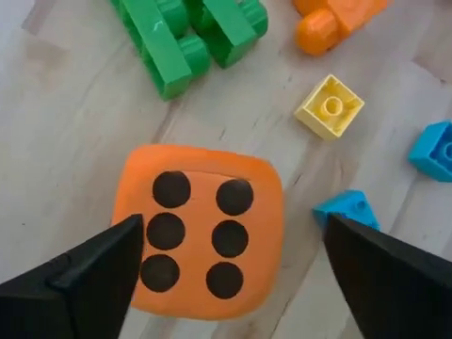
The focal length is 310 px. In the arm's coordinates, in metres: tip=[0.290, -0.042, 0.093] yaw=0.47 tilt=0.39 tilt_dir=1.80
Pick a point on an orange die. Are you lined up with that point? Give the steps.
Orange die: pixel (199, 230)
Spot straight below the gripper: (225, 216)
Error right in the image ~ -0.012 m
Error up in the image ~ -0.006 m
Image right, in the arm's axes = (cos(yaw), sin(yaw)) = (cos(0.47), sin(0.47)) = (0.892, 0.453)
Image up, in the arm's axes = (-sin(yaw), cos(yaw)) = (-0.453, 0.892)
Move = error right * image right + error up * image up = -0.012 * (0.892, 0.453) + (-0.006) * (-0.453, 0.892) = (-0.008, -0.011) m
New position = tip + move = (0.290, -0.042) + (-0.008, -0.011) = (0.282, -0.053) m
Distance to move = sqrt((-0.008)**2 + (-0.011)**2) = 0.014 m
Lined up (within 0.02 m)? 0.014 < 0.02, so yes
